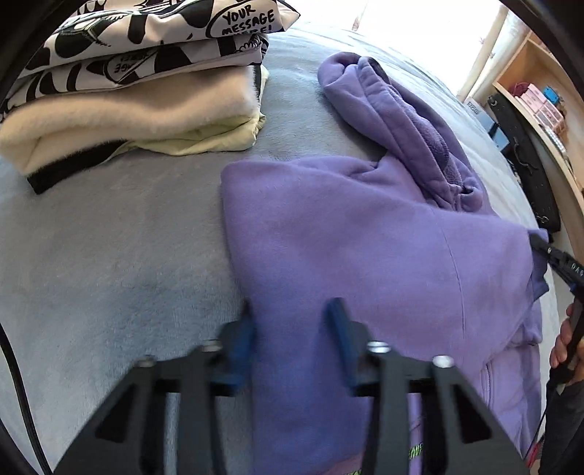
What's the camera depth reading for the spot at pixel (x=113, y=207)?
(A) 3.8 centimetres
(B) 2.1 centimetres
(C) 12.9 centimetres
(D) 7.0 centimetres
(C) 12.9 centimetres
Tell me the distance from the camera to the spot at pixel (x=158, y=327).
(A) 10.6 centimetres
(B) 16.4 centimetres
(A) 10.6 centimetres
need distance the spot at pixel (x=110, y=243) to the spot at pixel (x=158, y=327)
(A) 4.4 centimetres
(B) 7.0 centimetres
(B) 7.0 centimetres
How far is the spot at pixel (x=110, y=243) from where the picture was taken?
(A) 11.7 centimetres
(B) 7.0 centimetres
(A) 11.7 centimetres
Report the depth value at the spot at pixel (x=435, y=360).
(A) 6.4 centimetres
(B) 0.9 centimetres
(C) 1.8 centimetres
(D) 3.4 centimetres
(A) 6.4 centimetres
